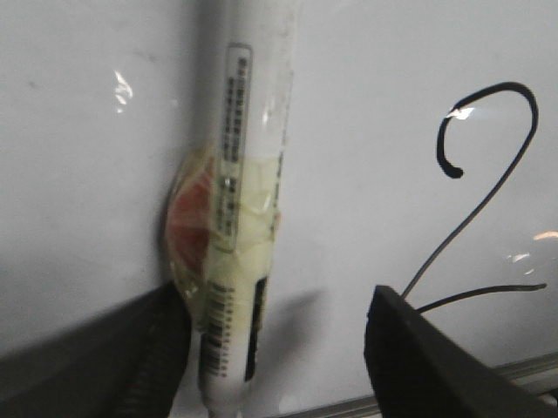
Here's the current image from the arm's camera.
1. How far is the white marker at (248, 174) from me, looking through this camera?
Approximately 0.085 m
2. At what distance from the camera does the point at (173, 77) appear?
Approximately 0.092 m
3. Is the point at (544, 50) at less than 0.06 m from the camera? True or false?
False
